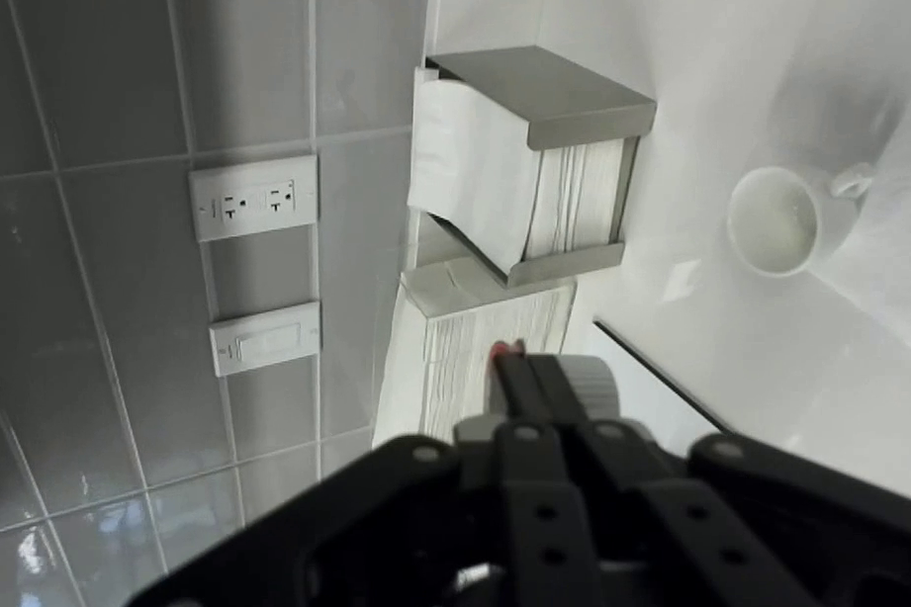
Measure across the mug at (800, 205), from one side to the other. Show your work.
Real span ≈ 5.6 cm
Opposite edges: (799, 167), (802, 270)
Span in the image = √((802 − 799)² + (270 − 167)²) = 103 px
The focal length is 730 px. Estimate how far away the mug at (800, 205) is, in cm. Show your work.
Depth = focal length × real span ÷ span in the image = 730 × 5.6 ÷ 103 = 39.7 cm
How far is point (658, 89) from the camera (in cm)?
52.7
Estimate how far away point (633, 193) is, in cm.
57.2
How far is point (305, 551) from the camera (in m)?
0.10
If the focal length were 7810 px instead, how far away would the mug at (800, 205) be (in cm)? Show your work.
Depth = focal length × real span ÷ span in the image = 7810 × 5.6 ÷ 103 = 424.6 cm
